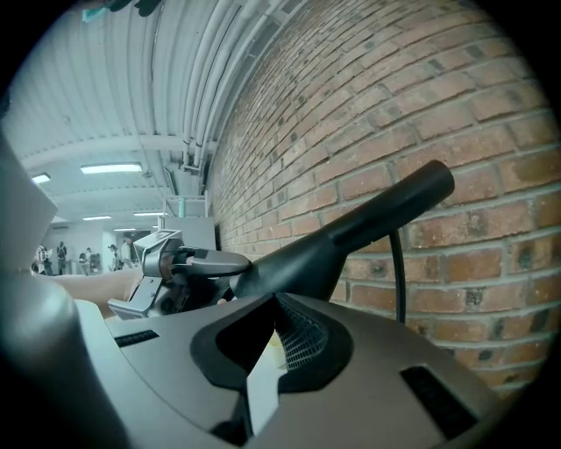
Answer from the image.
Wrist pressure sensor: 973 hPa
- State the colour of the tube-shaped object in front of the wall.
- The tube-shaped object is black.
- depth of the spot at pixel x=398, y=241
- 4.7 inches
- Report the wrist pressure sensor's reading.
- The wrist pressure sensor reads 973 hPa.
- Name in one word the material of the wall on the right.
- Brick
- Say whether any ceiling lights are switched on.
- Yes, several are on.
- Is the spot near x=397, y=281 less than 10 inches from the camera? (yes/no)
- Yes
